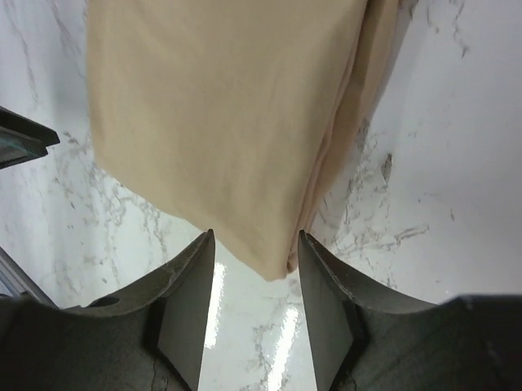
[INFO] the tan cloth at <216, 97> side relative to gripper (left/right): Left
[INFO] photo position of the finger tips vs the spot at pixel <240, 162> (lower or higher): Lower
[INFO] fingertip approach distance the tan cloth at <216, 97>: 0.10 meters
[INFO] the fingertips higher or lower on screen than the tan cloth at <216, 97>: Lower
